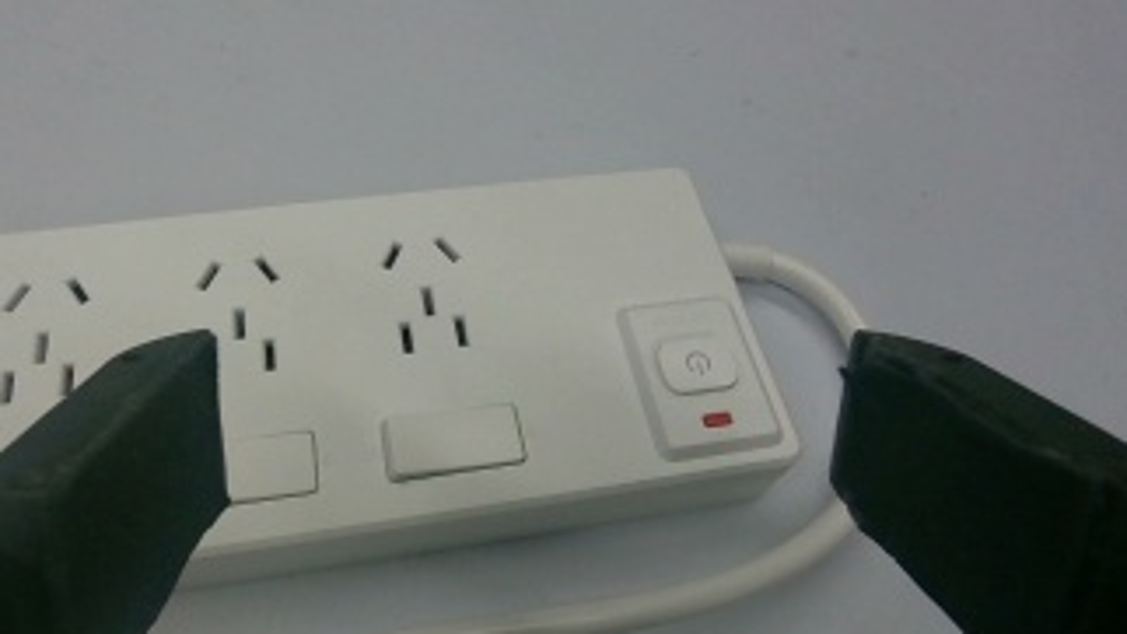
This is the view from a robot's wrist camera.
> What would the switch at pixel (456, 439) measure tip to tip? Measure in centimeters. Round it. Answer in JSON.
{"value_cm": 3}
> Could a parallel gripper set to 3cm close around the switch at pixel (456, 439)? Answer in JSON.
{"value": true}
